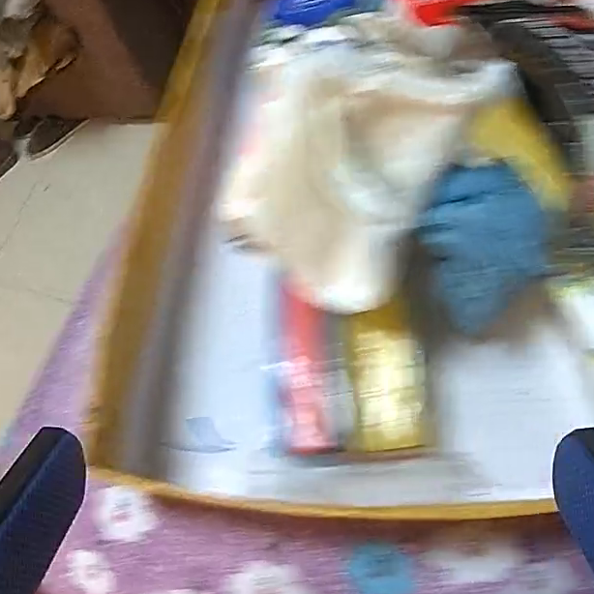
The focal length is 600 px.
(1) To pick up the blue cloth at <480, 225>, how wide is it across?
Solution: 1.8 inches
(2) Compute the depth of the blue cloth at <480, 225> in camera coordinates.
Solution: 7.4 inches
